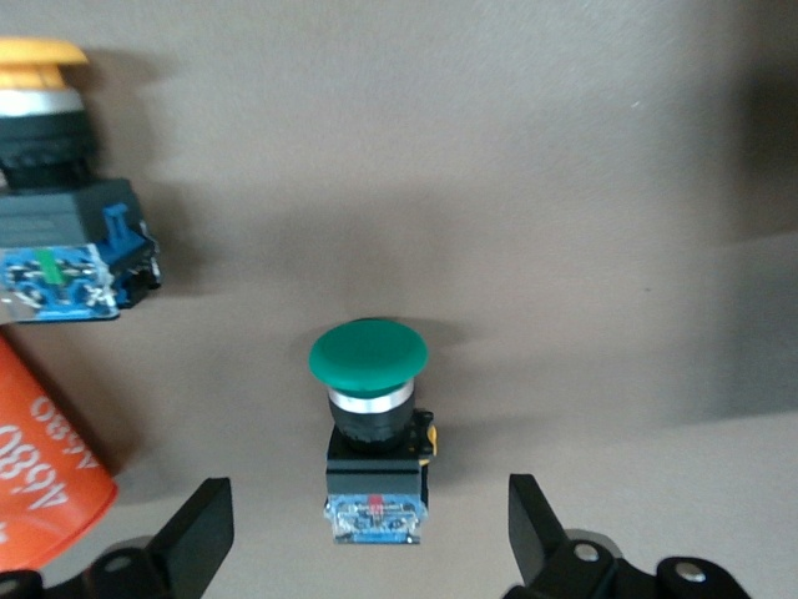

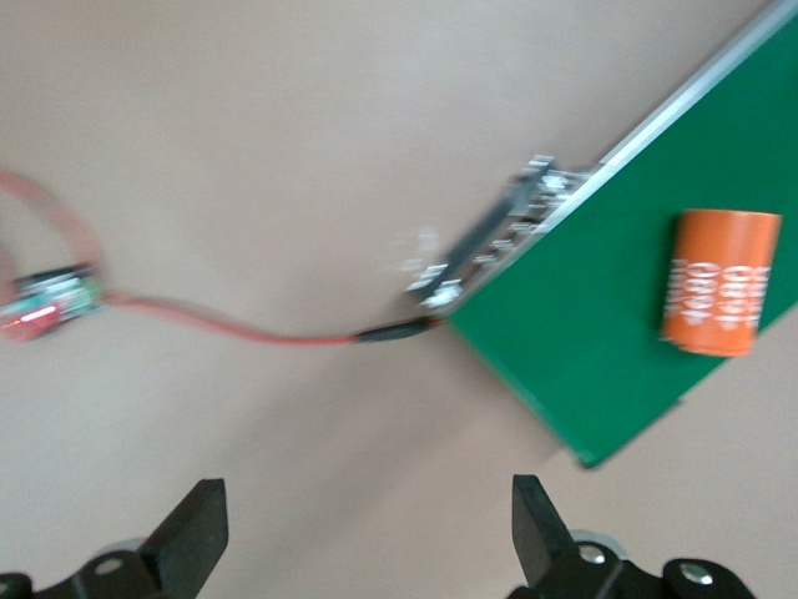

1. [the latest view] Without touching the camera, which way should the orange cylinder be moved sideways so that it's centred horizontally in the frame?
Left.
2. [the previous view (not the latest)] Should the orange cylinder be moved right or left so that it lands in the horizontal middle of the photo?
Right.
